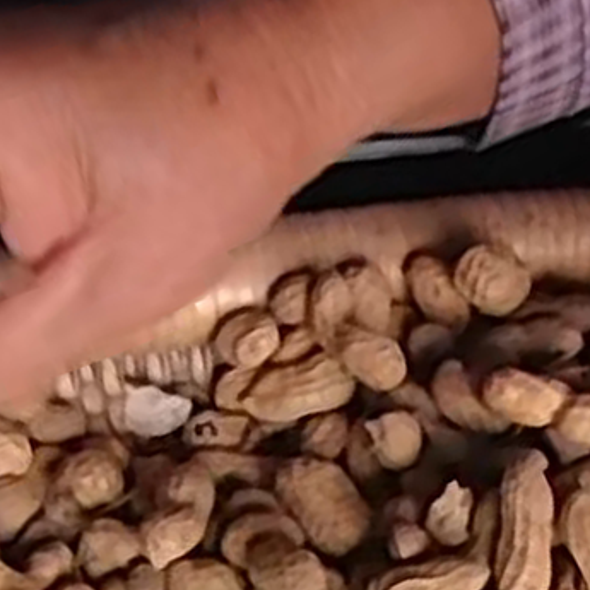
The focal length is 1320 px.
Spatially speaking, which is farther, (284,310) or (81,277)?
(284,310)

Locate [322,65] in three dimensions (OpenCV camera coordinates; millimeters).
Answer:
(6, -49, 290)

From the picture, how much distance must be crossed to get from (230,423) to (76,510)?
1.94 inches

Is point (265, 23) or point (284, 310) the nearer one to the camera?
point (265, 23)

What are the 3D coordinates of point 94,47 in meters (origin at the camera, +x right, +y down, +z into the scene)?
(-0.039, -0.049, 0.268)

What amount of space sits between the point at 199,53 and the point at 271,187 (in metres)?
0.03

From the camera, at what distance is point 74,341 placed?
277mm

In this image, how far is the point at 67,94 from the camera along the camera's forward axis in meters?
0.26

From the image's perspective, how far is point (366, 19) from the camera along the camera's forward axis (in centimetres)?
29.5

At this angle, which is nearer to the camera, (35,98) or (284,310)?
(35,98)

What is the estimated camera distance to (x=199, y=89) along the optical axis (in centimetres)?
27.1

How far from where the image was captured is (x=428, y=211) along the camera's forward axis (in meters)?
0.39

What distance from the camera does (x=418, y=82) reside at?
0.31 meters

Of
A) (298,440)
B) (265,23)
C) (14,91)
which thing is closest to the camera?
(14,91)

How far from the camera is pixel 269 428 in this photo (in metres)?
0.37

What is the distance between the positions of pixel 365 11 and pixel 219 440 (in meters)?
0.13

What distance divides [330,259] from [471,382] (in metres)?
0.06

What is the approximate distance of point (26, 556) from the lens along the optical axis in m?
0.34

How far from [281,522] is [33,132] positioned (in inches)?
4.82

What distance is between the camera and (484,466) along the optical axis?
1.121ft

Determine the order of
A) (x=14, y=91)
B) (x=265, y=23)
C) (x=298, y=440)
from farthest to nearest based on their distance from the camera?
(x=298, y=440) > (x=265, y=23) > (x=14, y=91)

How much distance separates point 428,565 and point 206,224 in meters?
0.10

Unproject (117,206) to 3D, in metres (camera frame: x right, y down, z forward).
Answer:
(-0.035, -0.018, 0.266)
